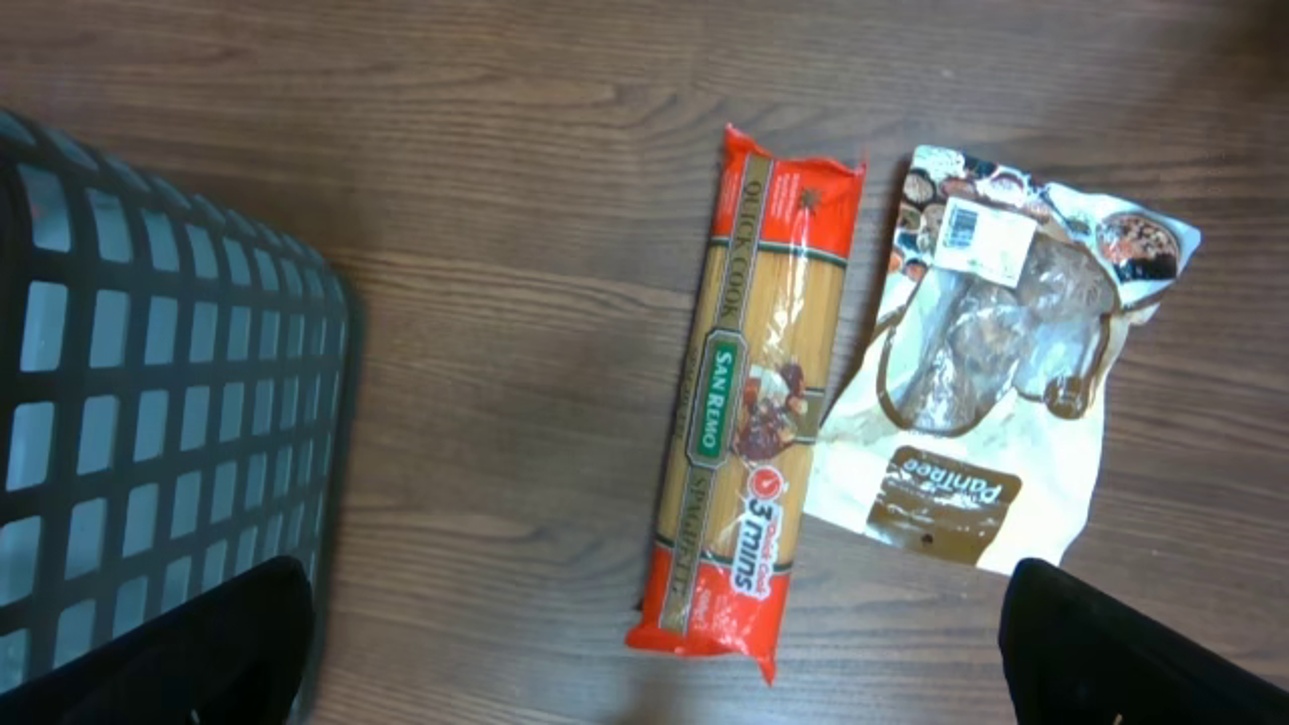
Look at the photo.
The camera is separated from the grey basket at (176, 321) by 24.6 cm.
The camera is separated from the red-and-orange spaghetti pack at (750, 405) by 37.1 cm.
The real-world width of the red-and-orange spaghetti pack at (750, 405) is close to 8.3 cm.
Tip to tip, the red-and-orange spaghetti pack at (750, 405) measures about 28.8 cm.
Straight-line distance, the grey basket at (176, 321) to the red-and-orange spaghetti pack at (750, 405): 27.1 cm.
